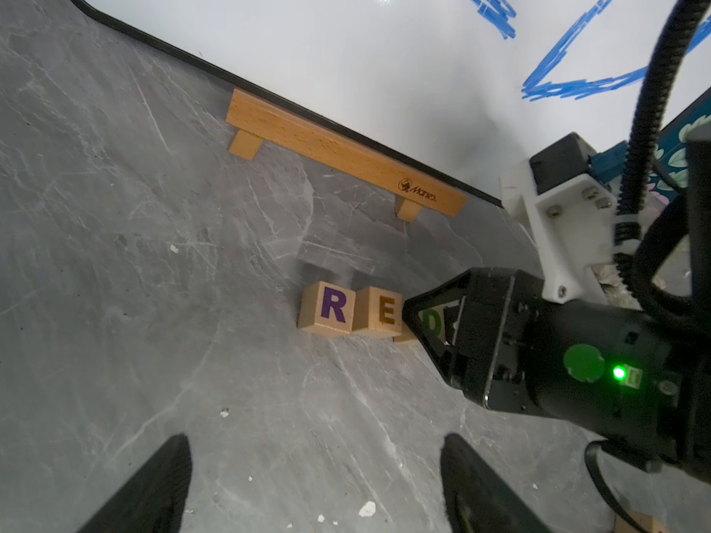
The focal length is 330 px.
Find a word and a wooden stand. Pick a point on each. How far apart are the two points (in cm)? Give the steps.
Word: at (535, 90), depth ≈ 23.0 cm
Wooden stand: at (263, 122), depth ≈ 20.9 cm
Gap in the image plane ≈ 18.9 cm
Depth gap = 23.0 − 20.9 = 2.1 cm
Total distance = √(gap in the image plane² + depth gap²) = √(18.9² + 2.1²) = 19.0 cm
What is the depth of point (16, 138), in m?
0.197
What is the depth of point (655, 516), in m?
0.357
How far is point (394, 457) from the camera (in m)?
0.246
